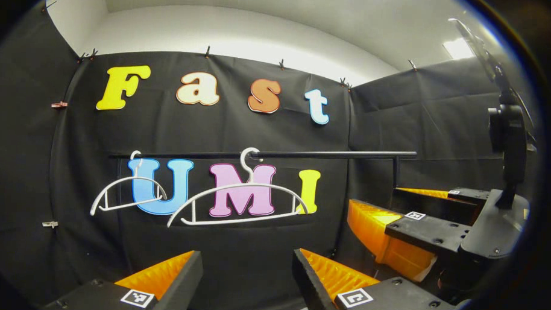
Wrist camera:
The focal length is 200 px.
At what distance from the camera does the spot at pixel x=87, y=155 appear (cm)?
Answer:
approx. 60.7 cm
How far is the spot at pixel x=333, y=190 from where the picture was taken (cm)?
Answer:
approx. 112.0 cm
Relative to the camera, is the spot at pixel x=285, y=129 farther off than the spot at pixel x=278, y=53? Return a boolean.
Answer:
false
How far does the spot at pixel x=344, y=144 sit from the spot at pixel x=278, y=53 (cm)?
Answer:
approx. 96.4 cm
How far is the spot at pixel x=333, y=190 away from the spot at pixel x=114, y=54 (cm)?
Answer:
approx. 164.7 cm
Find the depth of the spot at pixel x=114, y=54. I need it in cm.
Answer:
approx. 69.5 cm
